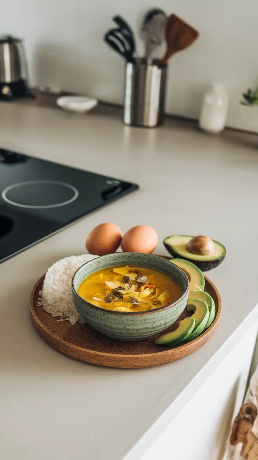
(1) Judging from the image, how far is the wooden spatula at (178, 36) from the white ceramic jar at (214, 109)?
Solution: 0.20 m
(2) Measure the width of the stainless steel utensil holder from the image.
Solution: 0.10 m
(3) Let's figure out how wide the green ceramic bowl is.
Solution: 0.15 m
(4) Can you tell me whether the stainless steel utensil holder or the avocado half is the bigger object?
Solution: The stainless steel utensil holder
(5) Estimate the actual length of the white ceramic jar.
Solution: 0.12 m
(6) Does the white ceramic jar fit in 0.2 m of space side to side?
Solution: Yes
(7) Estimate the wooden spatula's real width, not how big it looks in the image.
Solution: 0.07 m
